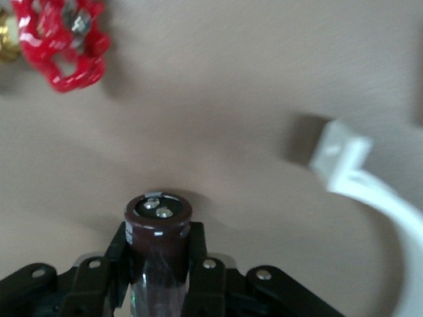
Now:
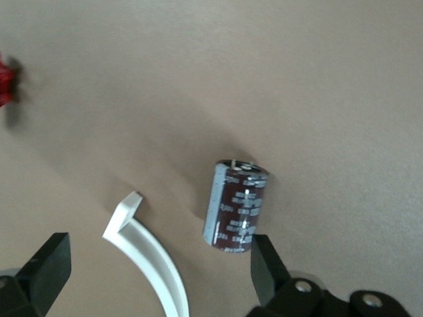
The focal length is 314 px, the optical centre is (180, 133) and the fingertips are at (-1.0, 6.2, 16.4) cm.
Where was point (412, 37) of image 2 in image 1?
out of view
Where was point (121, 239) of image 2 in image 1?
[359, 187]
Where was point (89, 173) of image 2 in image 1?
[256, 121]
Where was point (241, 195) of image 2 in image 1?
out of view
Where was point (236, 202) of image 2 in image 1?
out of view
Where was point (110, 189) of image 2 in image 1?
[293, 133]
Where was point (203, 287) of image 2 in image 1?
out of view
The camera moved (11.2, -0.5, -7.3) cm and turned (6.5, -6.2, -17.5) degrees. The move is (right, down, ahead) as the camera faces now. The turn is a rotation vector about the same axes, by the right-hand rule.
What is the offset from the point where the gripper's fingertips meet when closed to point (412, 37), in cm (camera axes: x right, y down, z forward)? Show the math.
Same point in image 1: out of view, so can't triangulate
Estimated depth ≈ 16.6 cm
Right of the camera ≈ 12.5 cm
Down from the camera ≈ -5.1 cm
From the fingertips = (right, down, depth) - fingertips = (12.5, -5.1, 16.6) - (-1.0, 6.2, 16.4) = (13.5, -11.3, 0.2) cm
Between the fingers? no
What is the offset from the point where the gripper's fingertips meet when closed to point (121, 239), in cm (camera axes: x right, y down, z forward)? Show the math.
Same point in image 1: (359, 187)
Lens distortion: small
Corrected for the turn = (359, 187) rotated by (-6.5, 6.2, 17.5) degrees = (381, 292)
Shift in x = 381 - 121 = 260 px
Pixels from centre = 381 - 180 = 201 px
Depth = (focal length × move right - pixels from centre × move ahead) / shift = (314 × 11.2 - 201 × (-7.3)) / 260 = (3516.8 - (-1467.3)) / 260 = 4984.1 / 260 = 19.2 cm
Right of the camera = (x - centre x) × depth / focal length = (121 - 180) × 19.2 / 314 = -3.6 cm
Down from the camera = (y - centre y) × depth / focal length = (239 - 133) × 19.2 / 314 = 6.5 cm
From the fingertips = (right, down, depth) - fingertips = (-3.6, 6.5, 19.2) - (-1.0, 6.2, 16.4) = (-2.6, 0.3, 2.8) cm
Between the fingers? no
